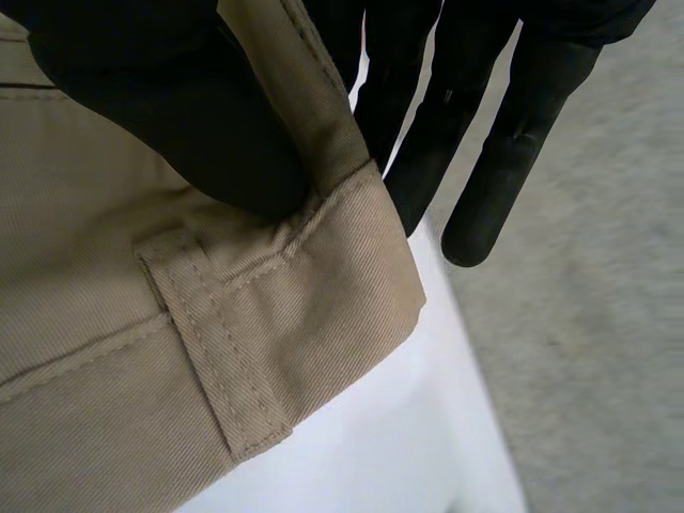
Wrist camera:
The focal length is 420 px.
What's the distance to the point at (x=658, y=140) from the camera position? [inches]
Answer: Estimated at 18.6in.
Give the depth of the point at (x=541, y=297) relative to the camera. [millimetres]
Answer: It's roughly 551mm from the lens.
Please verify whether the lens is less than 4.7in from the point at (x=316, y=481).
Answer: No.
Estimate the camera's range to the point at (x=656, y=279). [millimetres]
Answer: Depth: 489mm.
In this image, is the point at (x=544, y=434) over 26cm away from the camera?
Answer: Yes.
